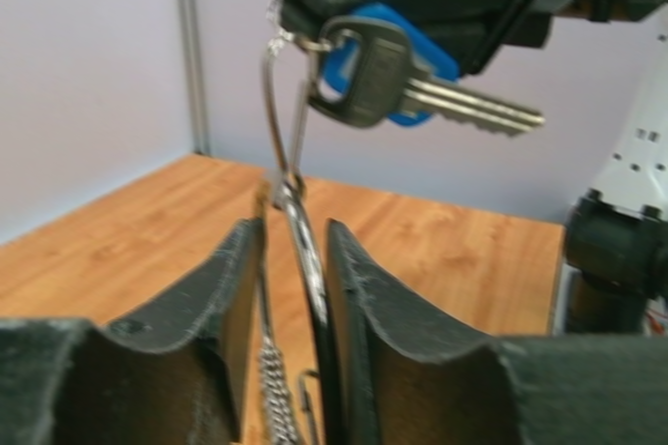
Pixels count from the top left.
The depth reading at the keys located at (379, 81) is 0.11 meters.
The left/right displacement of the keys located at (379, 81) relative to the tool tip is 0.02 meters to the right.
